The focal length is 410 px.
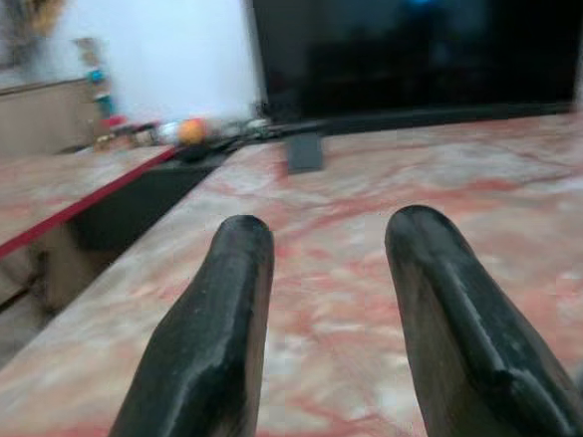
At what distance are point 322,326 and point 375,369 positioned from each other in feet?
0.19

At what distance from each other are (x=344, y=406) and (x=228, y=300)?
0.665 feet

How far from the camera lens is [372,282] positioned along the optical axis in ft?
1.15

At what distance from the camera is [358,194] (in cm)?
54.0

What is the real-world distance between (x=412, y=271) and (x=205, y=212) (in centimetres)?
50.2

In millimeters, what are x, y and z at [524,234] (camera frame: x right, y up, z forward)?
(224, -15, 382)

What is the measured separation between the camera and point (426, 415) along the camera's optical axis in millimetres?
83

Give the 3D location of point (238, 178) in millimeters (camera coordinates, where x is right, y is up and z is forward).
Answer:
(-90, 68, 695)

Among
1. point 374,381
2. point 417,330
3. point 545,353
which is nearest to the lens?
point 545,353

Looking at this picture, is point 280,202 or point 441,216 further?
point 280,202

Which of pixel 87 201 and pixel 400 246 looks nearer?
pixel 400 246

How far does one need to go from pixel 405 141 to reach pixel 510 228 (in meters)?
0.38

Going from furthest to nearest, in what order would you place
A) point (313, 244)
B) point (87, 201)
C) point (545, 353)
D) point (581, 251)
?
point (87, 201) > point (313, 244) > point (581, 251) > point (545, 353)

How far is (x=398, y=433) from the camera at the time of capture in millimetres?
219

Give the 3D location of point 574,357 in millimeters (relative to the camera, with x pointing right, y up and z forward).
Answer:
(173, -85, 243)

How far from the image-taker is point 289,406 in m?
0.25

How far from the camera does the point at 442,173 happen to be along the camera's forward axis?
1.837 feet

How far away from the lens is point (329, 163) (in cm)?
69.2

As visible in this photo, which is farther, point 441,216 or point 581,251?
point 581,251

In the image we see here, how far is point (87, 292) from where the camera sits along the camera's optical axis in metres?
0.41

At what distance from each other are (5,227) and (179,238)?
1.092 ft

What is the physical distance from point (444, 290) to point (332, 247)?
34.7 centimetres

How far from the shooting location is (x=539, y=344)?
0.06 m
